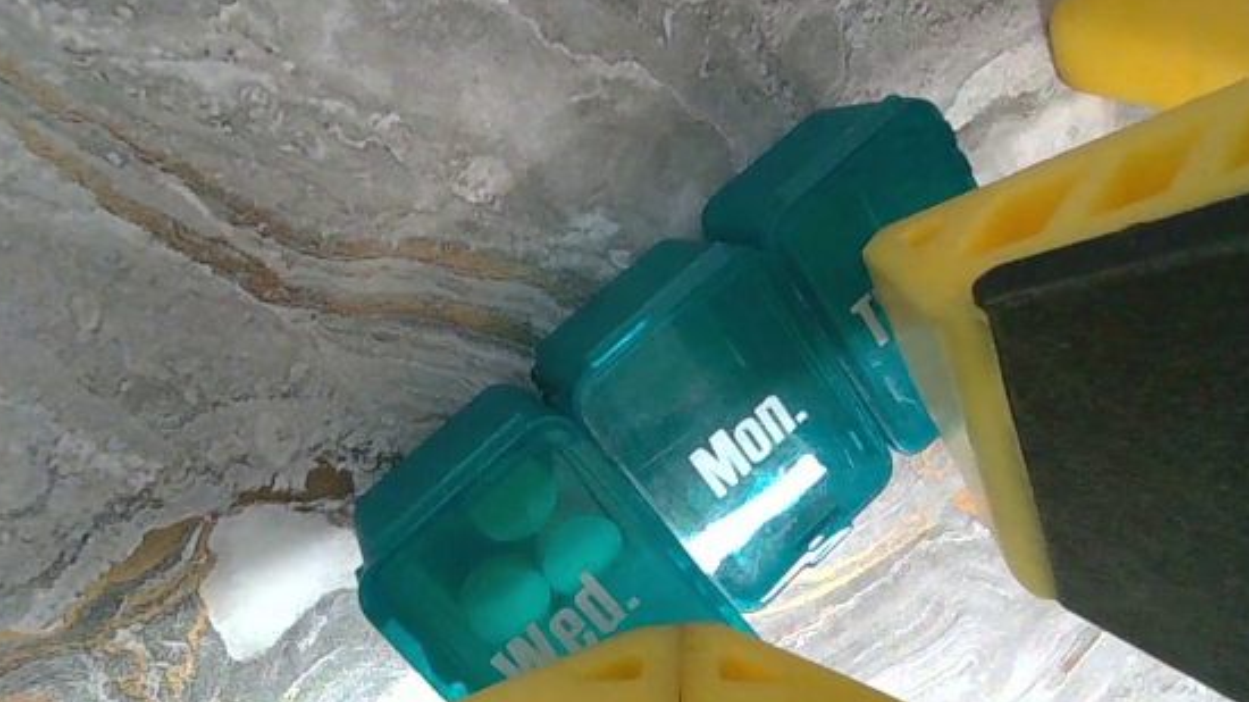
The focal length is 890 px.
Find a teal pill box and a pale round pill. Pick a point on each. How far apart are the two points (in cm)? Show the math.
Teal pill box: at (696, 373), depth ≈ 9.9 cm
Pale round pill: at (580, 544), depth ≈ 9.5 cm
Gap across the image ≈ 2.2 cm
Depth gap = 9.9 − 9.5 = 0.4 cm
Straight-line distance = √(gap across the image² + depth gap²) = √(2.2² + 0.4²) = 2.2 cm
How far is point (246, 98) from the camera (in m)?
0.098
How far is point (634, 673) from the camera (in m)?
0.080
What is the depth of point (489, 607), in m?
0.093
